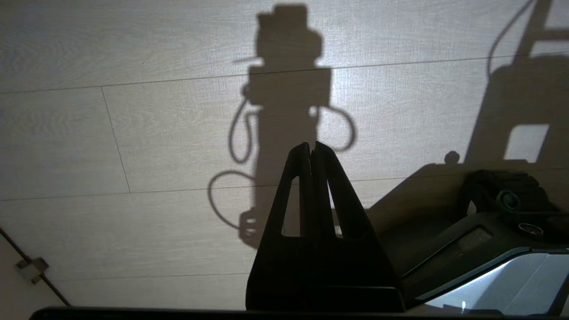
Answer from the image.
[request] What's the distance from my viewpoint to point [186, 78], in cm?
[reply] 46.8 cm, roughly.
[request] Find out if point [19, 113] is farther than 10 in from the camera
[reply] Yep
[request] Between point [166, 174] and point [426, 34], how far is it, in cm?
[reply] Roughly 48.8 cm in a straight line.
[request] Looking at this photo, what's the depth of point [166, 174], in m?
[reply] I'd estimate 0.527 m.
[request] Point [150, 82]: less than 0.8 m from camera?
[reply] Yep
